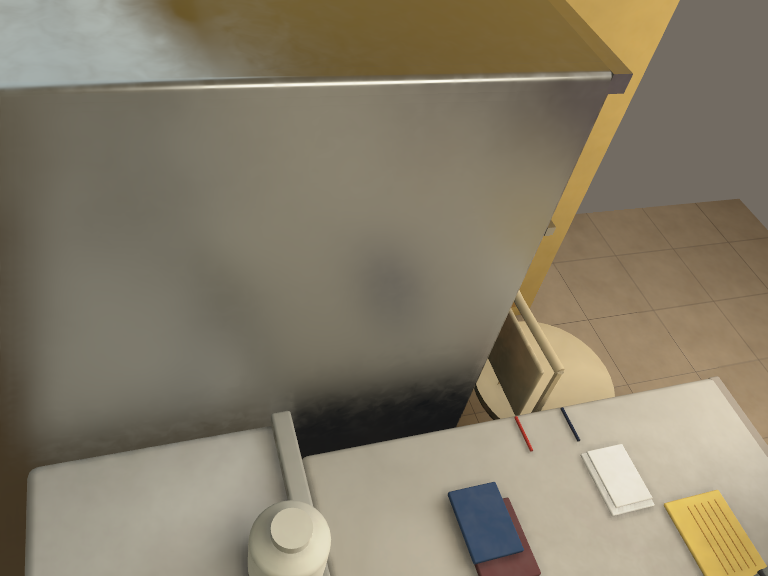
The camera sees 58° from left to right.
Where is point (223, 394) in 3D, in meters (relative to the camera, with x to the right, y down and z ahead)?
(-0.458, 0.304, 1.978)

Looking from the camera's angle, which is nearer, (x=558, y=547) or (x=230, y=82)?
(x=230, y=82)

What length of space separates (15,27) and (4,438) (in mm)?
1098

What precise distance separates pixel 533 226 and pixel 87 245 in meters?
1.078

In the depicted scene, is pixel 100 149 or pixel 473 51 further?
pixel 473 51

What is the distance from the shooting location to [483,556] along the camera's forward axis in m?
1.969

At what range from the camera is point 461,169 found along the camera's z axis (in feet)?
5.190

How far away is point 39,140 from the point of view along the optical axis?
1.222 m

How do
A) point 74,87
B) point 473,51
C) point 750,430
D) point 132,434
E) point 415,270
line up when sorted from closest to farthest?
point 74,87
point 473,51
point 415,270
point 132,434
point 750,430

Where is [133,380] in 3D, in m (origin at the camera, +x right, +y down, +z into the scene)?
(-0.654, 0.241, 1.809)

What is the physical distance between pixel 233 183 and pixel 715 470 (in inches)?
74.39

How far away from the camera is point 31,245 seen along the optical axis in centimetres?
138.8

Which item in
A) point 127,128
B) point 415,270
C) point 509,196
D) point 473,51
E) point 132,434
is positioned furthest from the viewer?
point 132,434

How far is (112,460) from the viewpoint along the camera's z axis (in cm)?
193.1

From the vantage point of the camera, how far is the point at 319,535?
168.1 cm

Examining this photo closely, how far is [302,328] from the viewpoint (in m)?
1.855

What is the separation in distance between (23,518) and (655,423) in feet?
6.922

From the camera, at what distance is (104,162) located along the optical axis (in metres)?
1.294

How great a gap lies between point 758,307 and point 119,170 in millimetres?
4087

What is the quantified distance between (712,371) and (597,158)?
1549 millimetres

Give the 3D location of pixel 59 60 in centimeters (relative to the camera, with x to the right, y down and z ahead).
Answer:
(-56.6, -39.7, 120.9)

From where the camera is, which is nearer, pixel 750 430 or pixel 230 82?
pixel 230 82

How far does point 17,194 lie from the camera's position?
129.1cm
